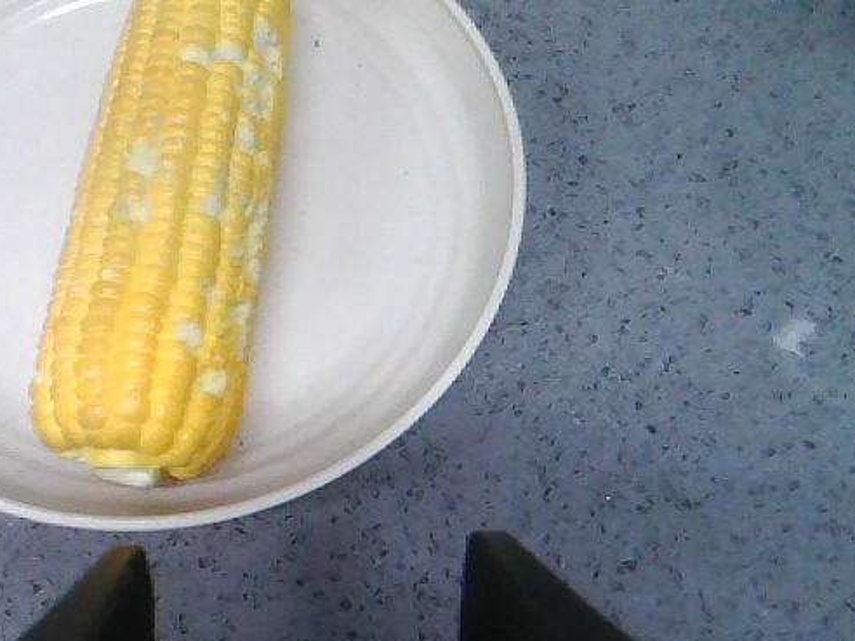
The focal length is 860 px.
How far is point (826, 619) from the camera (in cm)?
21.2
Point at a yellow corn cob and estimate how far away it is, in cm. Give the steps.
Pixel: (138, 389)
Edge pixels: (72, 222), (263, 249)
Size in pixels = √((263 − 72)² + (249 − 222)²) = 193 px
Real size ≈ 4.4 cm
Distance = focal length × real size / size in pixels = 860 × 4.4 / 193 = 19.6 cm
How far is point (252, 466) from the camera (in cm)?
21.1
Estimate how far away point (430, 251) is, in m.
0.235
